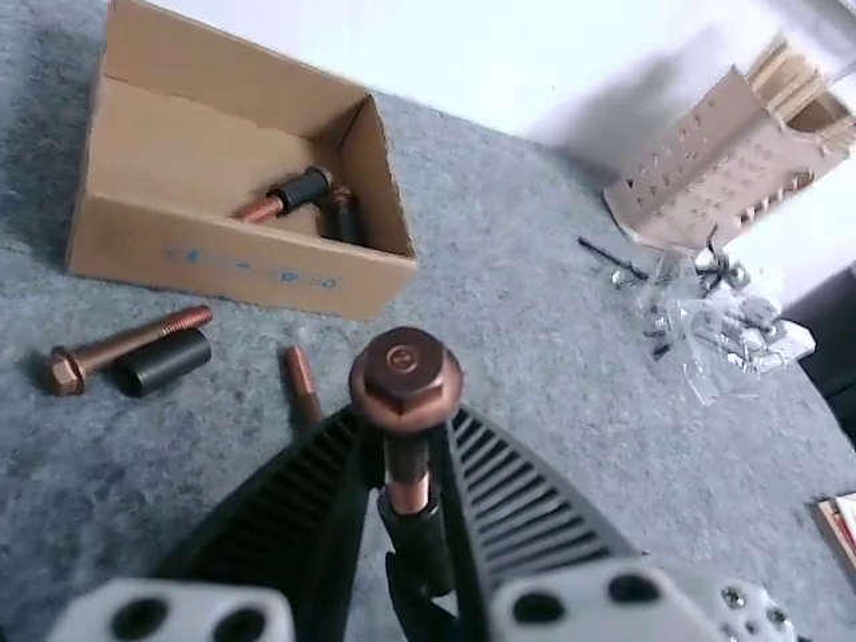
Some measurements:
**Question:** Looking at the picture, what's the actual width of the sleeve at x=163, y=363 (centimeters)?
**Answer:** 1.8 cm

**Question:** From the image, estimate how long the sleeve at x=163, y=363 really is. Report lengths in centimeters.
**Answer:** 3.5 cm

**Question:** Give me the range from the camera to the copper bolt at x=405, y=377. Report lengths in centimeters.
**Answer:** 11.1 cm

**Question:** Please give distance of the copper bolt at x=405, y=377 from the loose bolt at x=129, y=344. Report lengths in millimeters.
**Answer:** 181 mm

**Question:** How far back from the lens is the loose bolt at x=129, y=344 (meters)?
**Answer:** 0.247 m

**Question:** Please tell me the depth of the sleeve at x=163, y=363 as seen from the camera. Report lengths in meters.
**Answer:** 0.246 m

